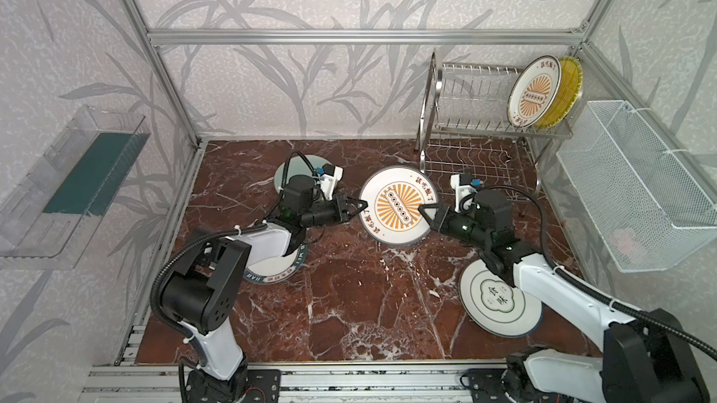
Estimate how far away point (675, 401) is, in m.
0.412
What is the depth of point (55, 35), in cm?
69.5
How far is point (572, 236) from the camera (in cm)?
105.1
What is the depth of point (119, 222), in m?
0.888
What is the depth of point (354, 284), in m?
0.911
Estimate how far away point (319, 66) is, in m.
1.069
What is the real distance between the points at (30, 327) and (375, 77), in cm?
99.6
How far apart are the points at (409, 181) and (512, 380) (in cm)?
45.6
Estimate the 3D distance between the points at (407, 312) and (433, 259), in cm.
16.7
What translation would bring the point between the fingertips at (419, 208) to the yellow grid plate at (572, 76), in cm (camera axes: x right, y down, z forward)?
34.2, -31.0, -4.7
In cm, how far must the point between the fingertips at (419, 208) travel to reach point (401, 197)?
5.0
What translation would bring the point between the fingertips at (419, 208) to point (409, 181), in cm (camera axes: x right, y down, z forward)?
-2.1, -6.5, 2.1
